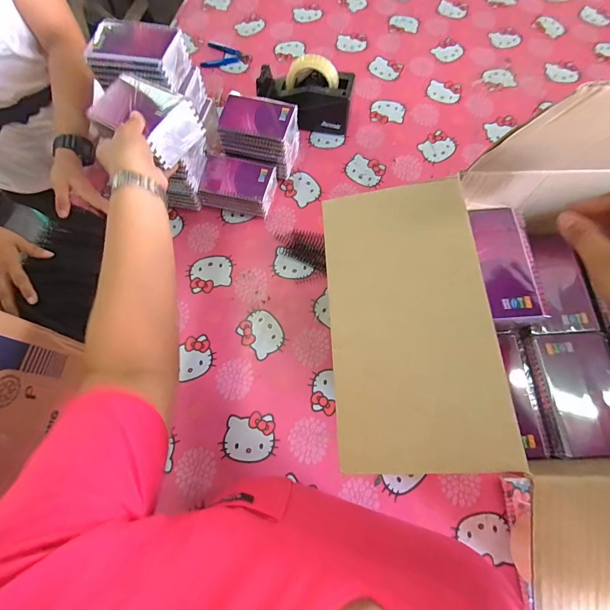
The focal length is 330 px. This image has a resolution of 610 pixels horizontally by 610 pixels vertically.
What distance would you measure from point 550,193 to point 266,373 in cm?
45.9

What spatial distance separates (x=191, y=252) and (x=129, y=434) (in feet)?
1.43

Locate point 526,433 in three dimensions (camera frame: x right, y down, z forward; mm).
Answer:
(241, 140, 364)

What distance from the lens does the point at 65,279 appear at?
22.78 inches

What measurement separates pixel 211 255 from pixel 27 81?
0.47 m

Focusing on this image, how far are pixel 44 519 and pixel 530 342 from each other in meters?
0.48

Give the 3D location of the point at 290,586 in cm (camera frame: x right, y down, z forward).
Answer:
(-0.9, 18.3, 21.8)

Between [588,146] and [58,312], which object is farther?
[58,312]

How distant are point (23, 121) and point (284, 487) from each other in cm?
83.5

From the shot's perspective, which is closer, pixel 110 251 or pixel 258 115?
pixel 110 251

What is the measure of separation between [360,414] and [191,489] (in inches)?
14.39

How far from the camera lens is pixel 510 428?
25.9 cm

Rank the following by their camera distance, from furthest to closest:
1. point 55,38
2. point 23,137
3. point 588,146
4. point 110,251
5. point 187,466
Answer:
point 23,137
point 55,38
point 187,466
point 110,251
point 588,146

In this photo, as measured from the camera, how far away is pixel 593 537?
0.816 ft

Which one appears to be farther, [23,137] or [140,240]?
[23,137]

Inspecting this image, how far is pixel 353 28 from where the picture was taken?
86.5 cm

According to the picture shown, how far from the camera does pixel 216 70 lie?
82.7 centimetres

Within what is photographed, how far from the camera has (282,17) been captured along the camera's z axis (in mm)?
887

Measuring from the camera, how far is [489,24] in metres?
0.85

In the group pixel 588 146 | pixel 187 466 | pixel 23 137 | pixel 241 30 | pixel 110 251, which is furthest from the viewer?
pixel 241 30

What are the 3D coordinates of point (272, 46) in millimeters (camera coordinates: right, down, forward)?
(-83, -661, 854)

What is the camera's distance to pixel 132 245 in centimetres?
35.8

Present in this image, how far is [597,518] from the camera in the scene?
0.812 feet
